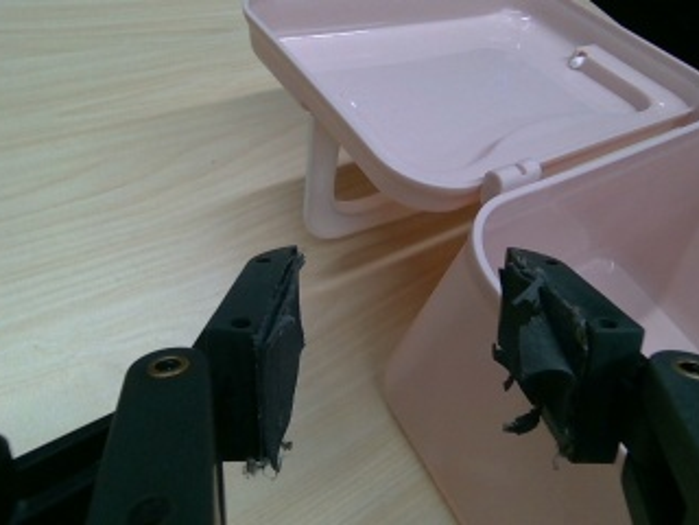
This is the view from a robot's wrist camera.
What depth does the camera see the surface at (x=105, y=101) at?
Maybe 31.2 centimetres.
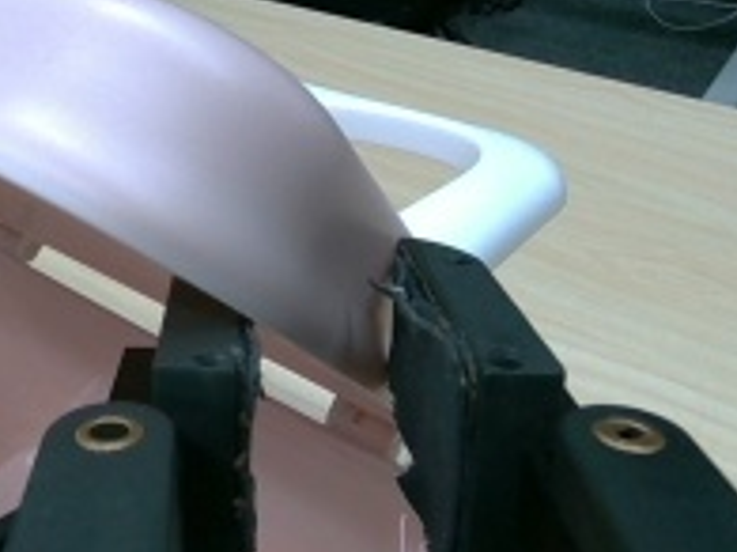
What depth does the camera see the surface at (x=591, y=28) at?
Maybe 188.9 centimetres.
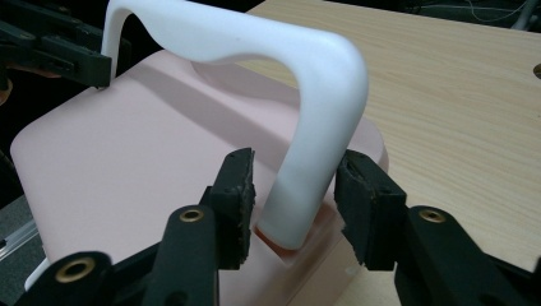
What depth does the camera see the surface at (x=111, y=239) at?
Maybe 10.8 centimetres.
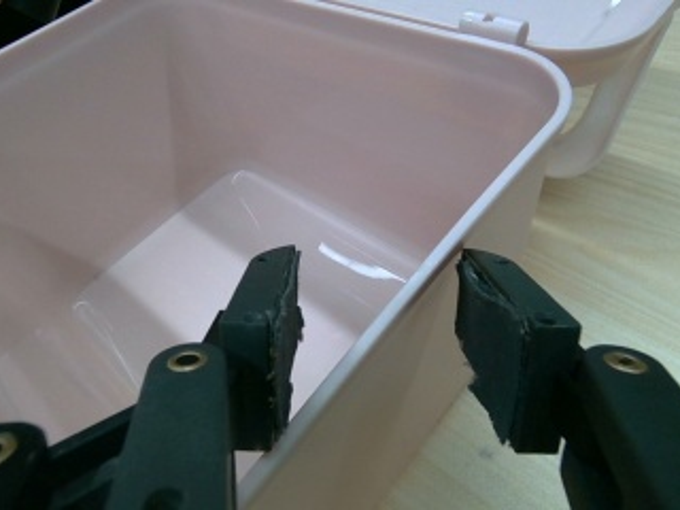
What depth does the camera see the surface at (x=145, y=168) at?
Maybe 26.8 centimetres.
